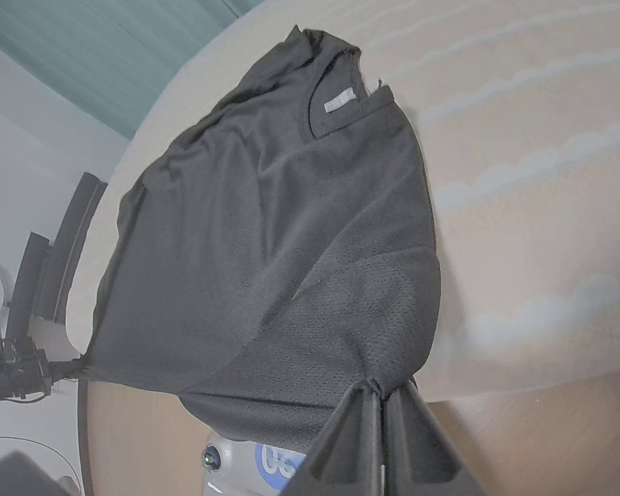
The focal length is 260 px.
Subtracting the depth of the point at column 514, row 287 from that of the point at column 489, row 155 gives 1 in.
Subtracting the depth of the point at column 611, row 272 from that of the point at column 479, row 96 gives 3 in.
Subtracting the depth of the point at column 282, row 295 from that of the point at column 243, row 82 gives 6 in.
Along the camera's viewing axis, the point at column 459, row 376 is 4 in out.
